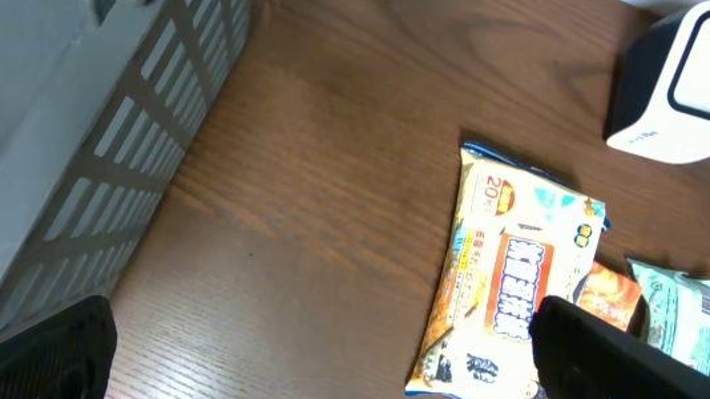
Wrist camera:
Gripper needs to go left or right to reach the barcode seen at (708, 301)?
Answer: Right.
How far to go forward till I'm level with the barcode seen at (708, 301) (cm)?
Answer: Around 21 cm.
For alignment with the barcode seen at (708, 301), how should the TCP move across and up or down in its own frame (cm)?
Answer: 34 cm right, 19 cm down.
